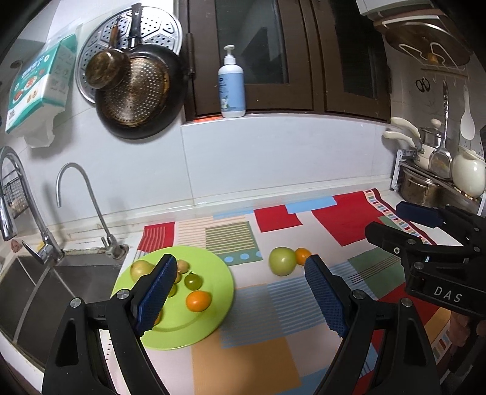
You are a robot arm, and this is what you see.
> In this photo, which edge of the green fruit at <282, 261> faces toward the orange at <198, 300>: left or right?
left
> Someone faces the lens and wants the green fruit at <282, 261>. Starting from the orange at <198, 300>, which way should they reach, their right or left?
left
